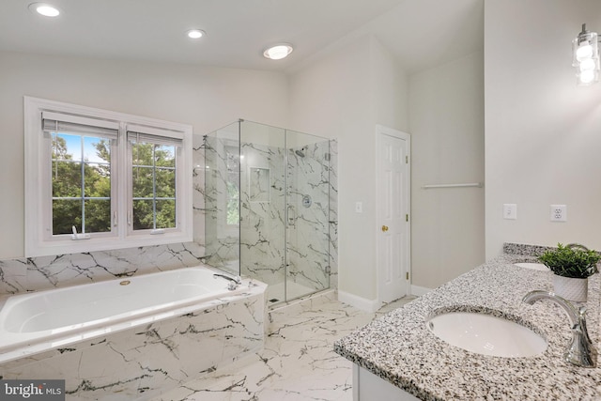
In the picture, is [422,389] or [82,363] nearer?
[422,389]

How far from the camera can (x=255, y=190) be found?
3162 mm

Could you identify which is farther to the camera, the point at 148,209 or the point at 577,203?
the point at 148,209

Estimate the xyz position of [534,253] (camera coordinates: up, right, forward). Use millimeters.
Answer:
(-384, 1713, 2070)

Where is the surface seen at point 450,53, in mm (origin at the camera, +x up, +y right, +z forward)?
(1581, 1616, 3057)

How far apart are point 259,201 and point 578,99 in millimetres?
2757

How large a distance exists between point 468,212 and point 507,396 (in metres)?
2.80

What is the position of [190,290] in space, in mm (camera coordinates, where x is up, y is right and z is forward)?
(-903, -1105, 2836)

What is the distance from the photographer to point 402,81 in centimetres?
347

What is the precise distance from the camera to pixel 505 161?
2.21m

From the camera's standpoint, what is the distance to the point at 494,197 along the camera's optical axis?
89.7 inches

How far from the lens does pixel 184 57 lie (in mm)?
2807

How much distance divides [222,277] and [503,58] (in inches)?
119

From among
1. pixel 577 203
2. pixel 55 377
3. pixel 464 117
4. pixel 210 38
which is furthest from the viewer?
pixel 464 117

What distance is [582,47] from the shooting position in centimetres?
166

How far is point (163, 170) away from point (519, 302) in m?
3.06

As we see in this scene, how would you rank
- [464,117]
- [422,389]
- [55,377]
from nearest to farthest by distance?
1. [422,389]
2. [55,377]
3. [464,117]

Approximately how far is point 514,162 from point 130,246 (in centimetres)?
339

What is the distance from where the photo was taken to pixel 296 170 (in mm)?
3533

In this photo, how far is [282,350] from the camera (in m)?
2.32

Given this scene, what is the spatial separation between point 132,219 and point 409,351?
277 centimetres

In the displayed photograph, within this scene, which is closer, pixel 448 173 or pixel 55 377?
pixel 55 377

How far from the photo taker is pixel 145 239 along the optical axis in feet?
9.19
